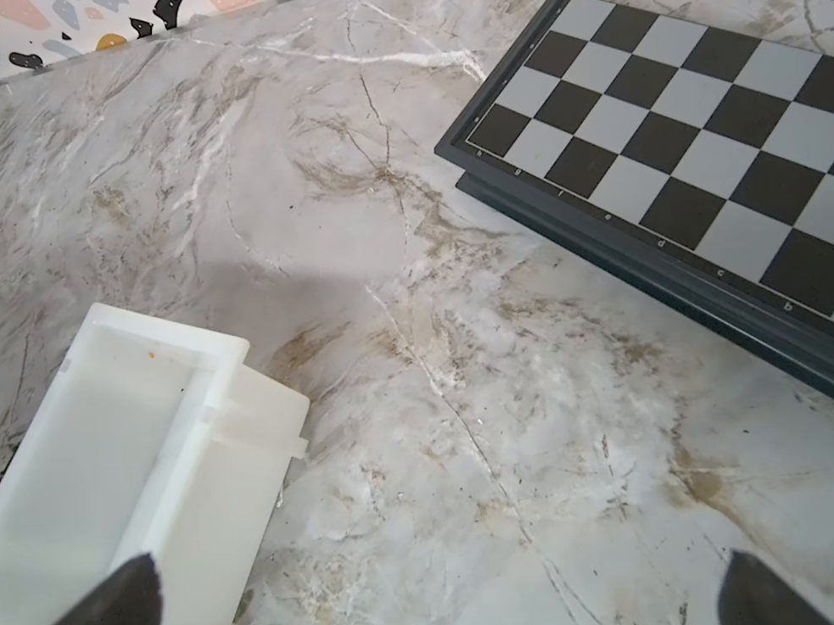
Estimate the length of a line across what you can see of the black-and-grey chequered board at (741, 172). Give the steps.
Real size ≈ 11.2 cm
Opposite edges: (695, 266), (802, 50)
Size in the image = √((802 − 695)² + (266 − 50)²) = 241 px
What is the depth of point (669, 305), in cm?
27.7
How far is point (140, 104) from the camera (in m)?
0.555
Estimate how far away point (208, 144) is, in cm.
48.5
